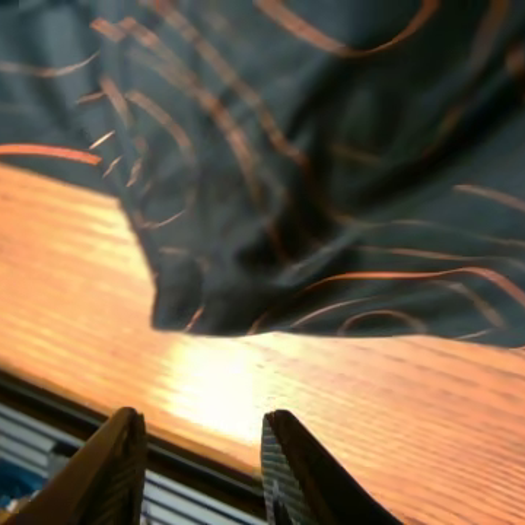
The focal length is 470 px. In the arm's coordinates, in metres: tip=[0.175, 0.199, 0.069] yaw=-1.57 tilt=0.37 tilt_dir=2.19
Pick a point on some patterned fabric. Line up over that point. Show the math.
Patterned fabric: pixel (382, 162)
Going straight down, the gripper lands at: (274, 234)
Gap right in the picture ≈ 0.028 m
Gap up in the picture ≈ 0.029 m
Picture right, in the arm's axes = (cos(yaw), sin(yaw)) = (cos(-1.57), sin(-1.57)) = (0.001, -1.000)
Picture up, in the arm's axes = (-sin(yaw), cos(yaw)) = (1.000, 0.001)
Move = gap right × picture right + gap up × picture up = 0.028 × (0.001, -1.000) + 0.029 × (1.000, 0.001) = (0.029, -0.028) m
Target = tip + move = (0.175, 0.199) + (0.029, -0.028) = (0.204, 0.171) m
Length of the move = √(0.029² + (-0.028)²) = 0.040 m
Already lined up (within 0.02 m)? 0.040 ≥ 0.02, so no
